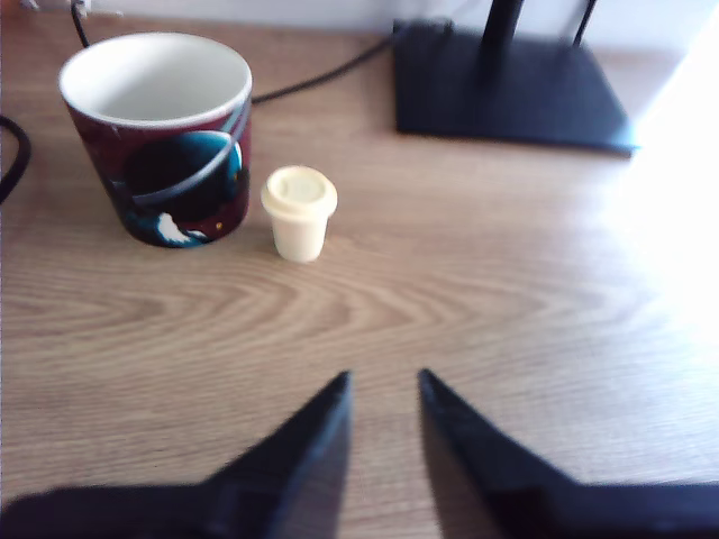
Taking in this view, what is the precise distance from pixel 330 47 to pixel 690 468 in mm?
403

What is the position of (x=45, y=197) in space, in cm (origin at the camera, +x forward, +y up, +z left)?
(29.0, 4.1, 17.6)

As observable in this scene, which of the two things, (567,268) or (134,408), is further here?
(567,268)

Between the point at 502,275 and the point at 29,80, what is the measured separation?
0.36 metres

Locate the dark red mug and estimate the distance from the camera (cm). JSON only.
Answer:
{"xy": [157, 135], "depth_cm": 21.2}

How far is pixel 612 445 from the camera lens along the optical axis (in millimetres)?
220

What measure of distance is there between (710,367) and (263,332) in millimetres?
219

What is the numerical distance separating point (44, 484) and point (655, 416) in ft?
0.83

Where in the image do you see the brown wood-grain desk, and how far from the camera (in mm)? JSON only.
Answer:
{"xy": [472, 292], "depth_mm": 272}

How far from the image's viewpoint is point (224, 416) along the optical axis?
21.3 centimetres

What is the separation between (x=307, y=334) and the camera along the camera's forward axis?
0.802ft

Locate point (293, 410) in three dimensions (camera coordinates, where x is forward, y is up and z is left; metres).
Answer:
(0.217, -0.060, 0.027)

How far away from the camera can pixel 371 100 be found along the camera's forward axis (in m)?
0.40

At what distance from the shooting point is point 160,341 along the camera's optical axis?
0.23 metres

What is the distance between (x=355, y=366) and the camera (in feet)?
0.77

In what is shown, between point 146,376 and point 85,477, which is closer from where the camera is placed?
point 85,477

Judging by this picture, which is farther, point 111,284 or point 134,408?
point 111,284

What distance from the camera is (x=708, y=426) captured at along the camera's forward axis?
9.04 inches

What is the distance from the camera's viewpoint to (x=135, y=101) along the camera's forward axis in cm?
27.2
